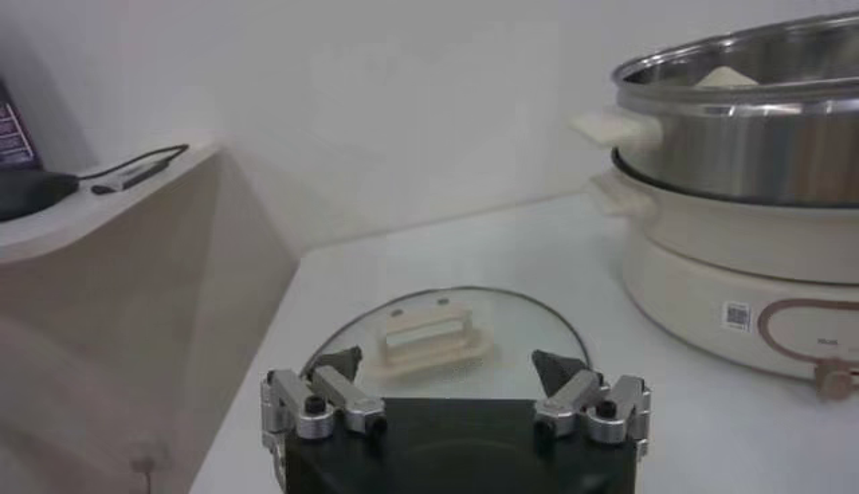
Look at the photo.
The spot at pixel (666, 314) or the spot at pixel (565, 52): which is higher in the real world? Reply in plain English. The spot at pixel (565, 52) is higher.
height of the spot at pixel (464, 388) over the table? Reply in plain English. Its height is 0.0 cm.
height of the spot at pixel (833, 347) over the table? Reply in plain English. It's 4.4 cm up.
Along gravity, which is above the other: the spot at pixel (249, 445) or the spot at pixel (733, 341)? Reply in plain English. It's the spot at pixel (733, 341).
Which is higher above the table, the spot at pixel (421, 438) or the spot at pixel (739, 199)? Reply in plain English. The spot at pixel (421, 438) is higher.
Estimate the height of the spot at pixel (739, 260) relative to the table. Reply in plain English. It's 10.1 cm up.
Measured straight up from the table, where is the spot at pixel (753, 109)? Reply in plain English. Its height is 20.9 cm.
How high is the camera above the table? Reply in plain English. The camera is at 29.4 cm.
